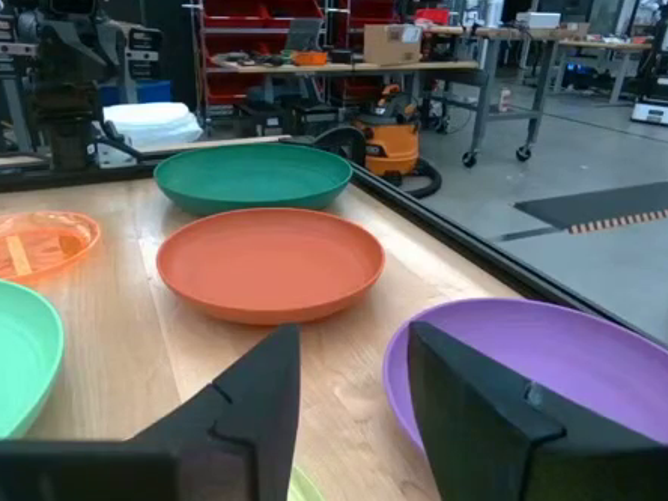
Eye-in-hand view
Is it the surface at (277, 468) or the surface at (202, 100) that's closer to the camera? Answer in a sentence.

Out of the surface at (277, 468) and the surface at (202, 100), closest to the camera is the surface at (277, 468).

Estimate the camera's range to the surface at (592, 62). Report lengths in cm. Answer in a sentence.

The surface at (592, 62) lies at roughly 638 cm from the camera.

Quick one: depth of the surface at (233, 20) (cm)? Answer in a sentence.

From where the picture was taken, the surface at (233, 20) is about 381 cm away.

Is the surface at (211, 35) at less than 900 cm from the camera?

Yes.

Report the depth value at the surface at (551, 45). Report lengths in cm. Answer in a sentence.

From where the picture was taken, the surface at (551, 45) is about 372 cm away.

Find the depth of the surface at (443, 182). Report lengths in cm. Tell me briefly.

The surface at (443, 182) is at a depth of 341 cm.

What is the direct line distance between the surface at (443, 182) and the surface at (592, 62) (cm)? Answer in a sentence.

The distance from the surface at (443, 182) to the surface at (592, 62) is 435 cm.

What's the spatial distance between the surface at (202, 100) and the surface at (233, 20) (cm)? Answer in a sentence.

The Euclidean distance from the surface at (202, 100) to the surface at (233, 20) measures 68 cm.

